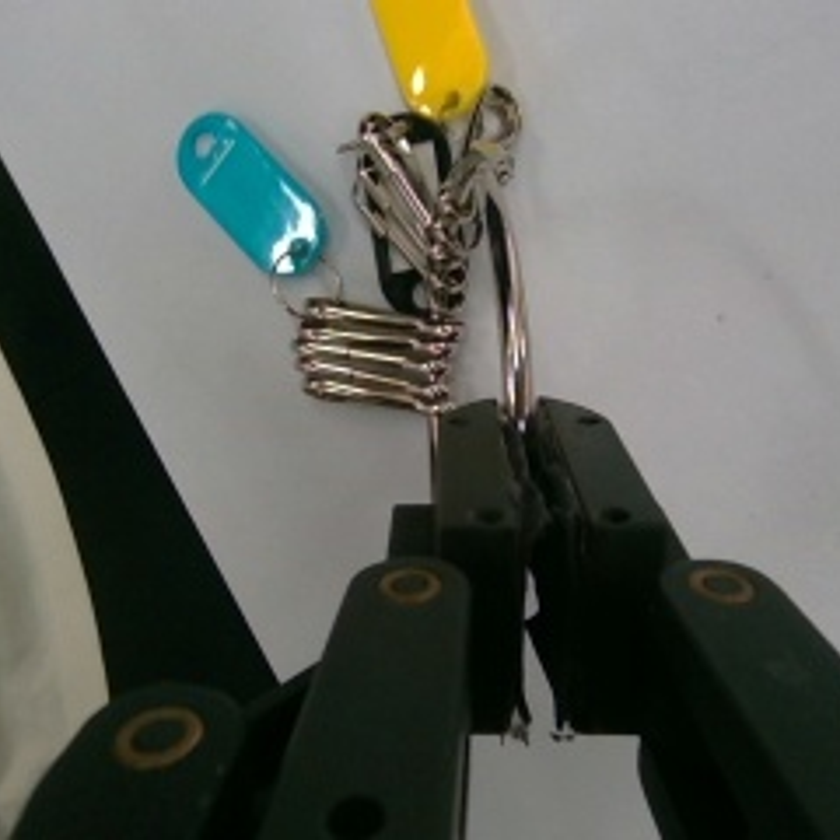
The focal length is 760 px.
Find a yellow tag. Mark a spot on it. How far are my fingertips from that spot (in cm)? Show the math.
Where the fingertips would meet: at (514, 463), depth ≈ 11.2 cm
Yellow tag: at (425, 54), depth ≈ 17.1 cm
Ahead = object depth − fingertip depth = 17.1 − 11.2 = 5.9 cm
Right of the fingertips ≈ -1.5 cm
Down from the fingertips ≈ -8.9 cm
Distance = √(ahead² + right² + down²) = √(5.9² + (-1.5)² + (-8.9)²) = 10.8 cm
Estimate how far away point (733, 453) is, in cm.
17.4
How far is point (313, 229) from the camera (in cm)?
18.4
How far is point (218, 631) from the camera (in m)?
0.282
